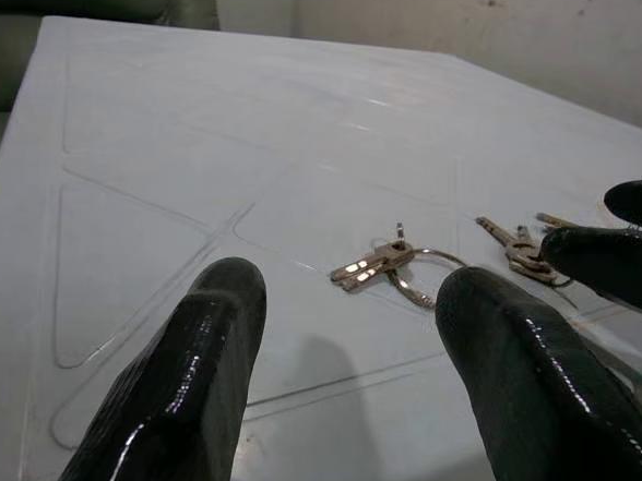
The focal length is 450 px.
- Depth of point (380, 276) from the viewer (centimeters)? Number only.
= 19.9
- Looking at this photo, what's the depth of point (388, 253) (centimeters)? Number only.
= 20.4
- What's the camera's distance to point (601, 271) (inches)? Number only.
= 7.2
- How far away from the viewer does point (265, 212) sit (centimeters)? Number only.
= 23.2
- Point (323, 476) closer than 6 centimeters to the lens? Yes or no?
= No.
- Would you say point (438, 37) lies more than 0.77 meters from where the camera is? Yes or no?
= Yes.
